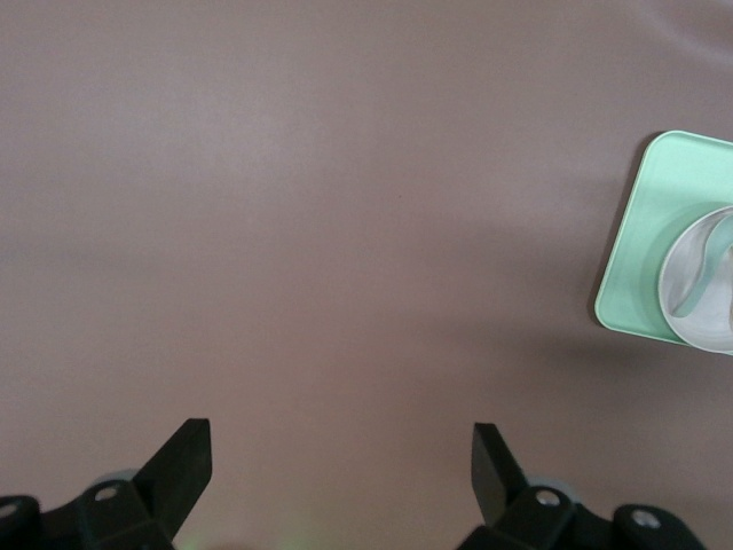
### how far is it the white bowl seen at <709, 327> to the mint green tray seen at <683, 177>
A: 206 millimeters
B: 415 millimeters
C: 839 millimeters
A

